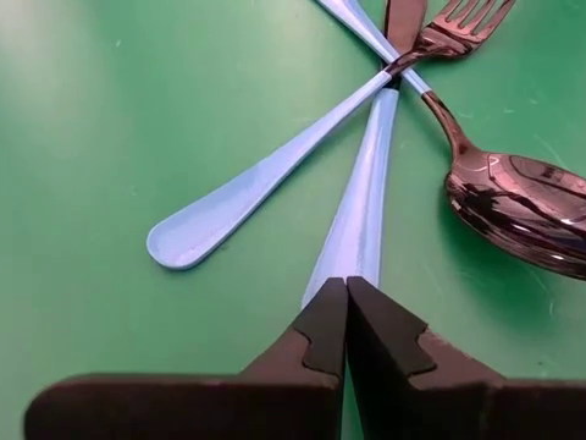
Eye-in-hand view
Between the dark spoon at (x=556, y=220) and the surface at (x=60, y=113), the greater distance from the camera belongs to the surface at (x=60, y=113).
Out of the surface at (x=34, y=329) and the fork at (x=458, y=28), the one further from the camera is the fork at (x=458, y=28).
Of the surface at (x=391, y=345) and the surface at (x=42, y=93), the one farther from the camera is the surface at (x=42, y=93).
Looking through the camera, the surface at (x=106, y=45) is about 18.2 centimetres away.
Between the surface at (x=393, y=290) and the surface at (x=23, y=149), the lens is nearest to the surface at (x=393, y=290).
